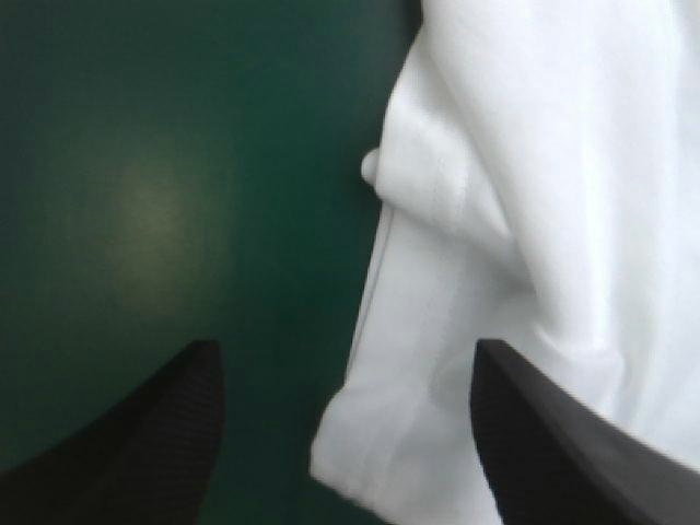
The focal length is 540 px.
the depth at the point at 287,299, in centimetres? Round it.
About 16 centimetres

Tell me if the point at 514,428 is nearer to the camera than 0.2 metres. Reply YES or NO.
YES

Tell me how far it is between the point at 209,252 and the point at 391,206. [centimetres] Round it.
About 6 centimetres

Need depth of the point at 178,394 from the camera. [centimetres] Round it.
About 9 centimetres

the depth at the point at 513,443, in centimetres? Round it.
About 9 centimetres

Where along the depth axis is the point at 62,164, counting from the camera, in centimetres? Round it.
About 16 centimetres

